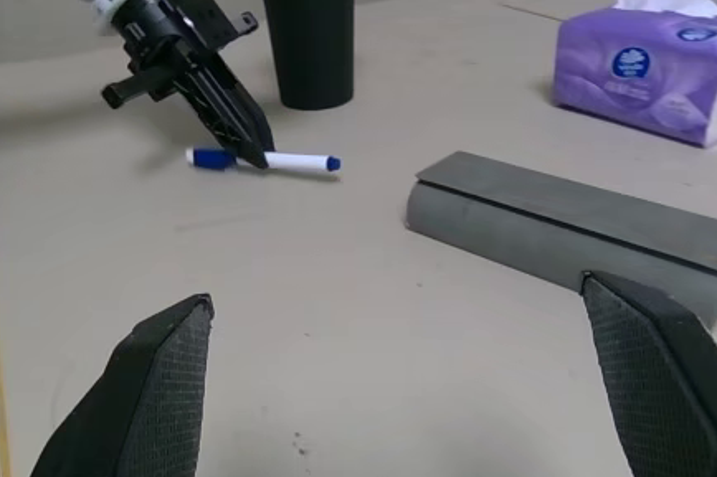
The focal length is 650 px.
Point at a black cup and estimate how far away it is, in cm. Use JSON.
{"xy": [308, 18], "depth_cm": 47.0}
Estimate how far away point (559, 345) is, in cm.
26.8
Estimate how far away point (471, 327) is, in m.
0.282
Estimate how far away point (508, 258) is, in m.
0.313
